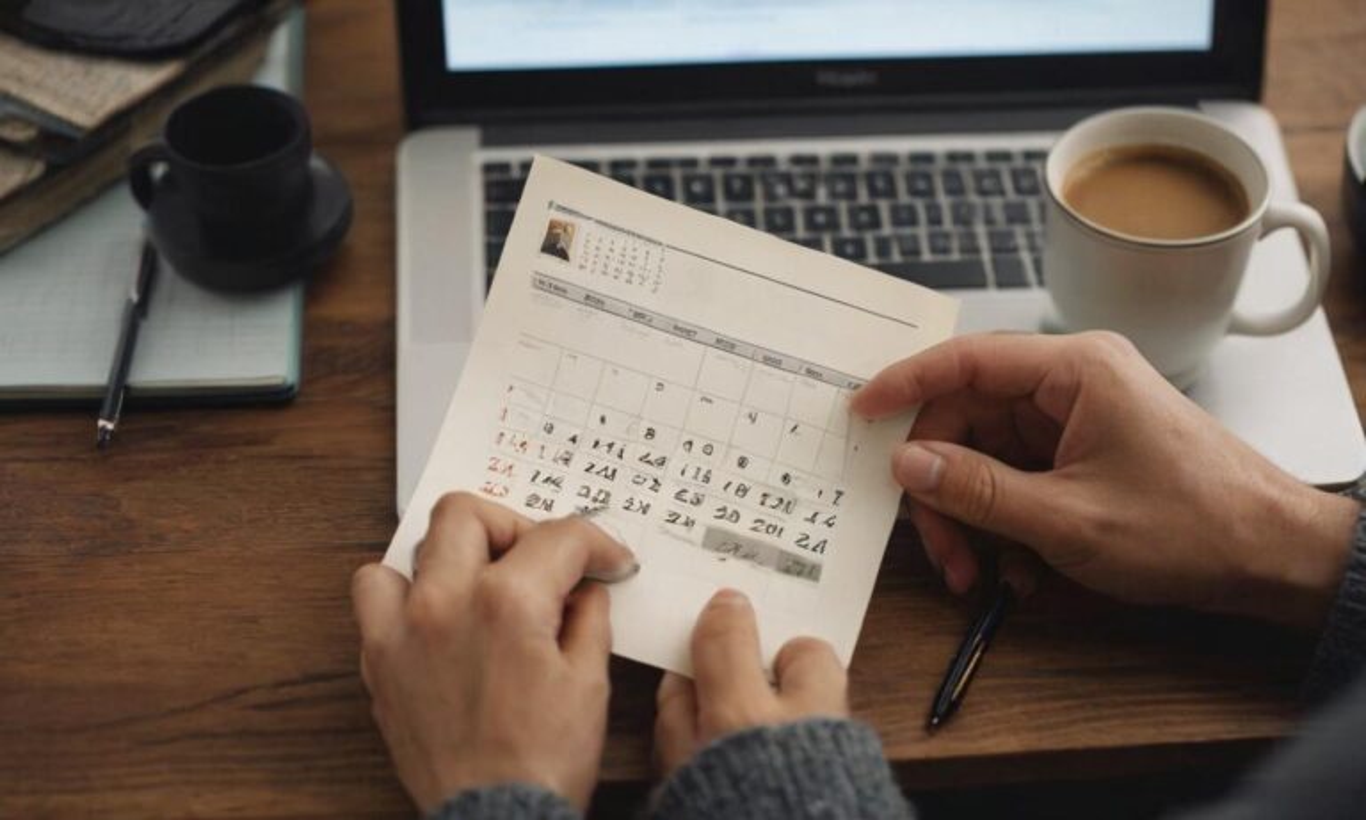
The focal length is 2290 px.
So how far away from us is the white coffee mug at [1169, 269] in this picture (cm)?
Roughly 82 cm
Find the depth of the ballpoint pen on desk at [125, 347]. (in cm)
Roughly 86 cm
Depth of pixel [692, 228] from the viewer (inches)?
Roughly 32 in
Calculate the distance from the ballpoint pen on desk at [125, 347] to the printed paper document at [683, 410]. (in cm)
Roughly 22 cm
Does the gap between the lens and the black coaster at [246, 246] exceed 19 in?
Yes
